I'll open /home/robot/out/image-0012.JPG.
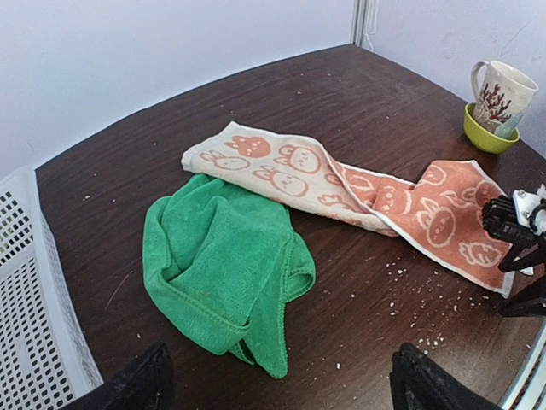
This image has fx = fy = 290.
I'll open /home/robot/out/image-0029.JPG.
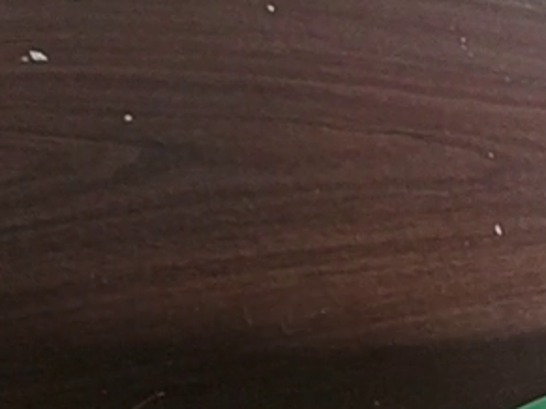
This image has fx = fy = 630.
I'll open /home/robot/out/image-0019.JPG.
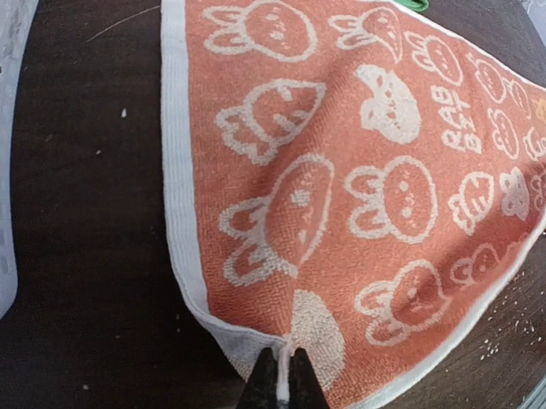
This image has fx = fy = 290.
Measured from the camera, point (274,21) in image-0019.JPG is fourteen centimetres away.
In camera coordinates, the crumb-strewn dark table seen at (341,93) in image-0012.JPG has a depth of fifty-one centimetres.
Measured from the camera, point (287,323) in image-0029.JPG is twenty-five centimetres away.
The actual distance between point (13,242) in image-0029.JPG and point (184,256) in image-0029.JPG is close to seven centimetres.
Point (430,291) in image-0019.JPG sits fifteen centimetres from the camera.
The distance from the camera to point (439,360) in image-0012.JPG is twenty-two centimetres.
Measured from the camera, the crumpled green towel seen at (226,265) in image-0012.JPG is twenty-three centimetres away.
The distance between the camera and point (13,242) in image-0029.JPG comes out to twenty-three centimetres.
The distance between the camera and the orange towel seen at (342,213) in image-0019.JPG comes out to fourteen centimetres.
